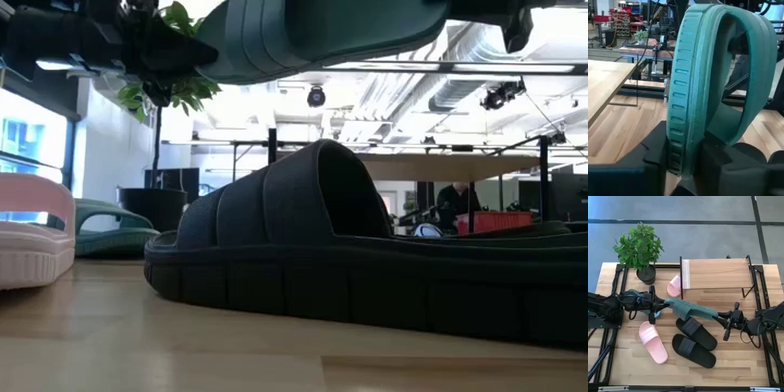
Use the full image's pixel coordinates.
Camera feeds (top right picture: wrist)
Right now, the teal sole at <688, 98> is 3.5 centimetres from the gripper tips.
